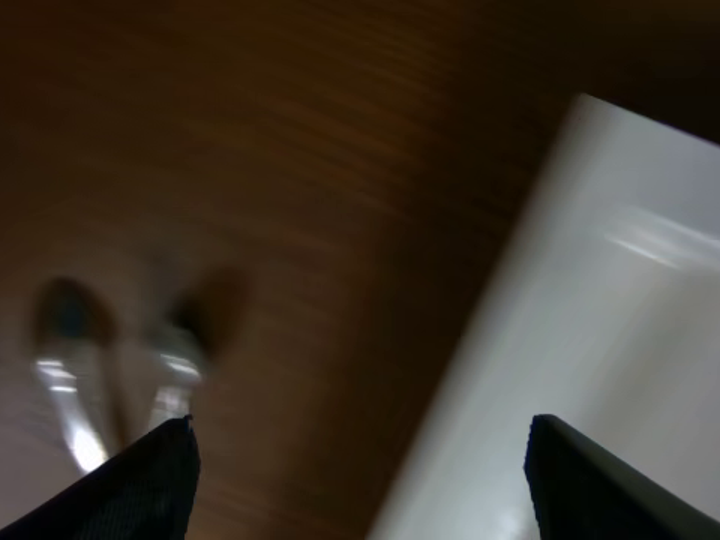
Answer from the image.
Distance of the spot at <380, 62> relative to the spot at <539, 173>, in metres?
0.066 m.

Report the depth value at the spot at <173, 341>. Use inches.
8.2 in.

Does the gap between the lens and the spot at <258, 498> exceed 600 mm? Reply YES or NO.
NO.

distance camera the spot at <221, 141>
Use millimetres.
181 mm.

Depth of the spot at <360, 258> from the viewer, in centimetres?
18.5 cm.

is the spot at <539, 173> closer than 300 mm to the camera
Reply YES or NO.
YES.

